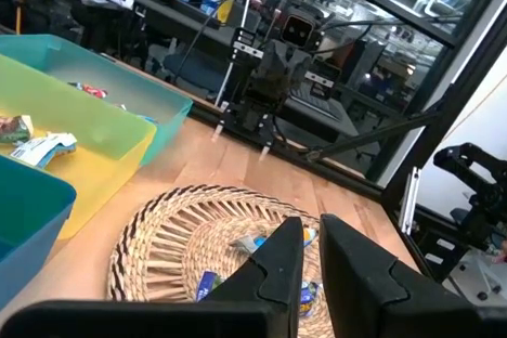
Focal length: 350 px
teleop check: sideways distance from claw to the Chewy bar at pixel 41,148? (in cm) No need to be exact. -> Left 23 centimeters.
How far to go forward till I'm level with the Chewy bar at pixel 41,148? (in cm) No need to be exact. -> Around 23 centimeters.
